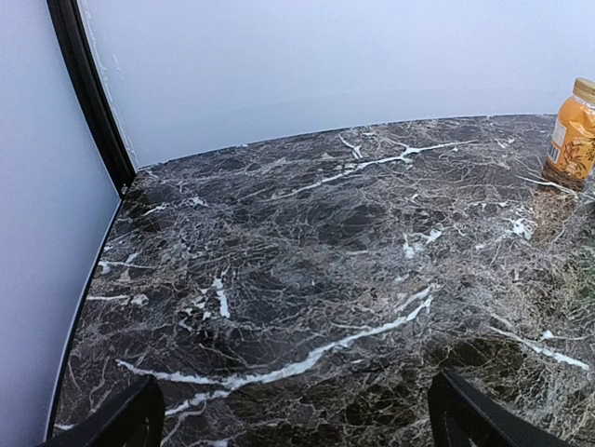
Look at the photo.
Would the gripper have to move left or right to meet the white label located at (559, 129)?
Right.
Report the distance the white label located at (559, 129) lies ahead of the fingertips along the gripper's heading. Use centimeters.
About 23.2 centimetres.
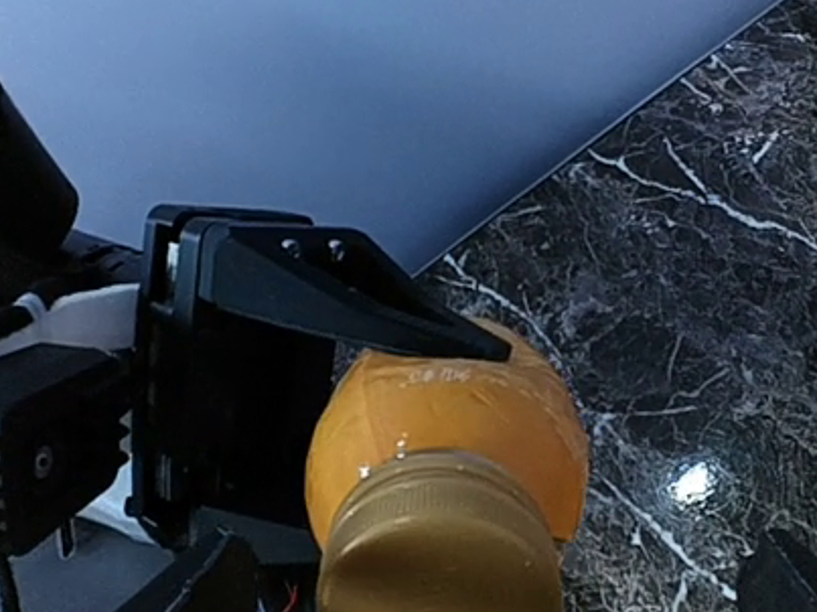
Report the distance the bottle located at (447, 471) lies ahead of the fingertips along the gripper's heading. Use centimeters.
About 1.8 centimetres.
